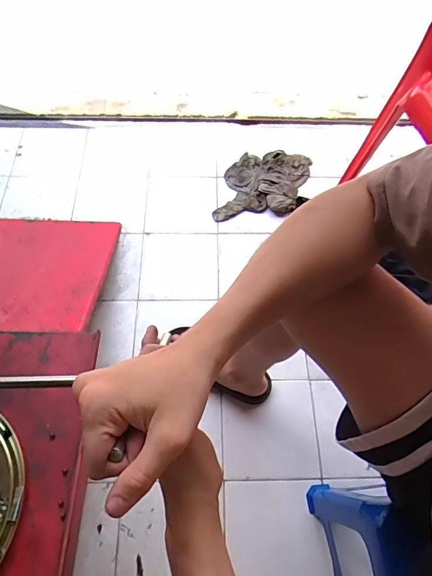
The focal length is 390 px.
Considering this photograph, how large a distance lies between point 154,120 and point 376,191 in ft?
3.763

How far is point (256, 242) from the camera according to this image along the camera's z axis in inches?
41.75

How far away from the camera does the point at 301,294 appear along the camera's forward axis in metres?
0.354

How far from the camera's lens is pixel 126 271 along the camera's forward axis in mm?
1008

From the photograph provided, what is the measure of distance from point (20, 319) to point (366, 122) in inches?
47.98

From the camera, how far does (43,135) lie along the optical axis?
1.235 meters

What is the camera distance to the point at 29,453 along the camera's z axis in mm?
497

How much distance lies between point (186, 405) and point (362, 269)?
8.60 inches

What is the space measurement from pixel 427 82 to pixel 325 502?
813mm

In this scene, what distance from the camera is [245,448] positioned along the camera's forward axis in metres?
0.817

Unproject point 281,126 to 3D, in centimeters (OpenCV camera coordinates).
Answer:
(22.3, -54.5, 132.2)

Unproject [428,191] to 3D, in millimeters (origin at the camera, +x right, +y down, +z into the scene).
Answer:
(163, -74, 300)

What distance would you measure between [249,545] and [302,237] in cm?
66.9

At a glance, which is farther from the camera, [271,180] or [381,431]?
[271,180]

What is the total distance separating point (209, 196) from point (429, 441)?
0.872 metres

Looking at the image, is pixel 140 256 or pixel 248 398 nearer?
pixel 248 398

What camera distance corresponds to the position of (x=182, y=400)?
0.250 meters

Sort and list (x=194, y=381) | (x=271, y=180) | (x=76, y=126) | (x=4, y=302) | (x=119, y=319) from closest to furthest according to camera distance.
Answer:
1. (x=194, y=381)
2. (x=4, y=302)
3. (x=119, y=319)
4. (x=271, y=180)
5. (x=76, y=126)

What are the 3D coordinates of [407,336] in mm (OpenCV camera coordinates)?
(197, 50, 402)

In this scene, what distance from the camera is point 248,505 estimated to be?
770 mm

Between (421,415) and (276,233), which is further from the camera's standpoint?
(421,415)

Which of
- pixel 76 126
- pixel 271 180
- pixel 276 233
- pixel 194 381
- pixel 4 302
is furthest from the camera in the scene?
pixel 76 126

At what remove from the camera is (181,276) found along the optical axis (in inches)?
39.52
